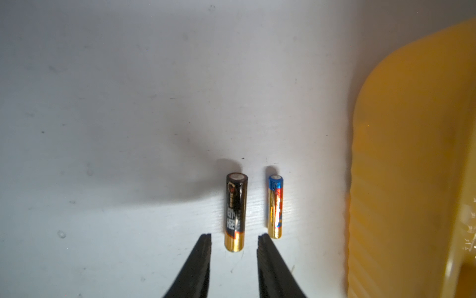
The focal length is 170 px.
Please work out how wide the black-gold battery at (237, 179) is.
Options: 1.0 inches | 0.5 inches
0.5 inches
